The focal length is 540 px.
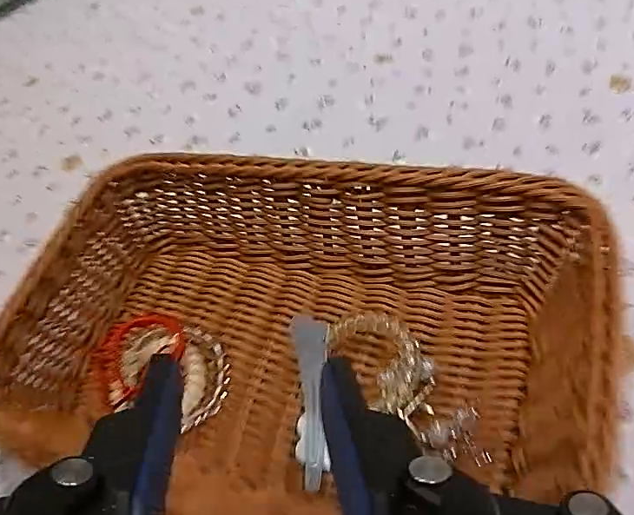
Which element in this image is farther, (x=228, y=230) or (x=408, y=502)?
(x=228, y=230)

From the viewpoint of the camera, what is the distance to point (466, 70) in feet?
1.404

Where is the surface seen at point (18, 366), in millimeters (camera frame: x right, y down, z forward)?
(-155, 60, 246)

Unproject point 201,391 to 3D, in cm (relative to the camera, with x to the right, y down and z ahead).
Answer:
(-5.5, 6.5, 24.8)

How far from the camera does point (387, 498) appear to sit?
76 mm

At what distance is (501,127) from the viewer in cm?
37.6

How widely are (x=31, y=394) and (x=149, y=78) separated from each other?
1.157 feet

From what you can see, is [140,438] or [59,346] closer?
[140,438]

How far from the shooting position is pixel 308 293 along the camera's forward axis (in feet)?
0.935

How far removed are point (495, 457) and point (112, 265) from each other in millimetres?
235

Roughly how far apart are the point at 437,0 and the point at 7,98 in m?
0.507

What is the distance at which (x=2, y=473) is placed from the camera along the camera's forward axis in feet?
0.799

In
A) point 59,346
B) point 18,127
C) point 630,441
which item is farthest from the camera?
point 18,127

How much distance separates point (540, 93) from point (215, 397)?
33.6cm

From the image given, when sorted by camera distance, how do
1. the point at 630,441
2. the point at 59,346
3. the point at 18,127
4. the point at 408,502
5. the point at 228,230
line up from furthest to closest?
the point at 18,127 > the point at 228,230 > the point at 59,346 > the point at 630,441 > the point at 408,502

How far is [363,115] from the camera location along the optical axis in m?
0.395

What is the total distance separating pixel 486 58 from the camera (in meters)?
0.435

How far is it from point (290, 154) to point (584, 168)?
0.697ft

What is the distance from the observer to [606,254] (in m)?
0.201

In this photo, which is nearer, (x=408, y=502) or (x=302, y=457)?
(x=408, y=502)

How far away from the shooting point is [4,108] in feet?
1.722

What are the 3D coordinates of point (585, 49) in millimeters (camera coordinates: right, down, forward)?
(245, -180, 407)

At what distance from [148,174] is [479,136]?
0.758ft
